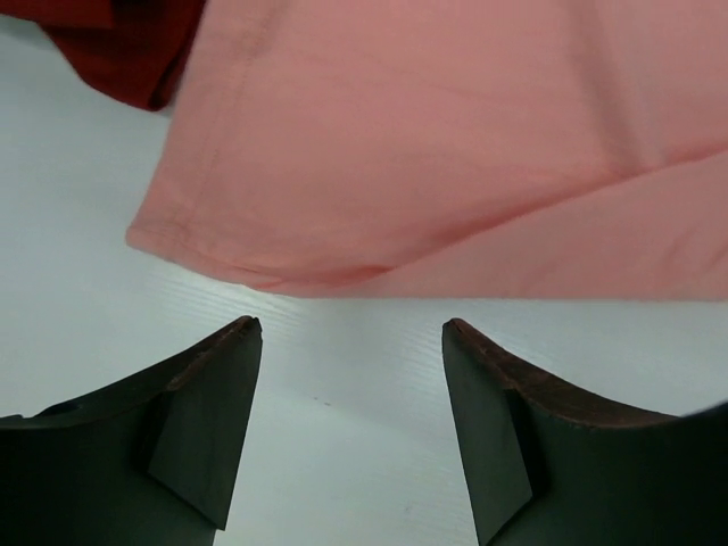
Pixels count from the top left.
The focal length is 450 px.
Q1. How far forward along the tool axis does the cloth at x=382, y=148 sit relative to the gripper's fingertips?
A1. 10.0 cm

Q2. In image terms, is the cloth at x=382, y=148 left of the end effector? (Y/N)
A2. N

